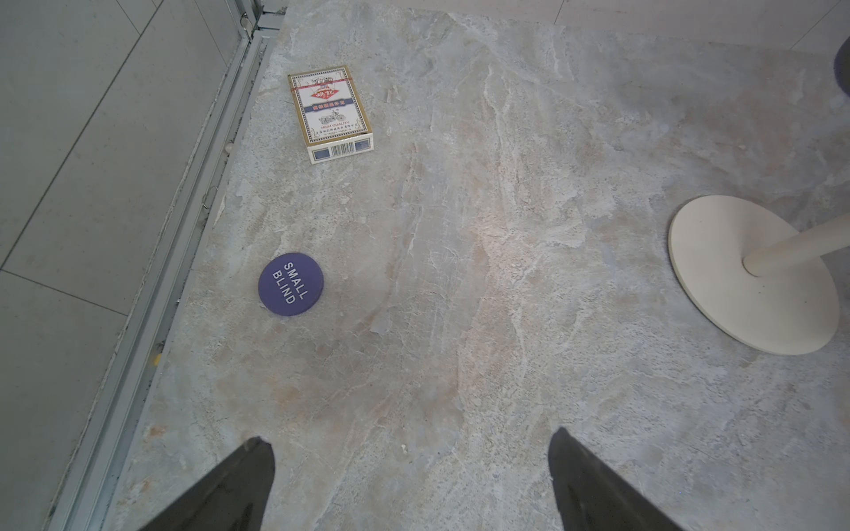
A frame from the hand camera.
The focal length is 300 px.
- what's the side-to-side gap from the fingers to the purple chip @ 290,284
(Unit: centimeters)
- left: 9.2 centimeters
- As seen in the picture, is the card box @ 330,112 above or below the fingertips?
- above
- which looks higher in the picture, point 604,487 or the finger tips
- the finger tips
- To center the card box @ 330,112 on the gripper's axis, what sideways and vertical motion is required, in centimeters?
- left: 7.5 centimeters, up: 9.2 centimeters
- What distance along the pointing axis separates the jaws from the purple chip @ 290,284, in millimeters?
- 134 millimeters
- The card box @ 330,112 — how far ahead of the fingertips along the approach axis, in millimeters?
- 240 millimeters
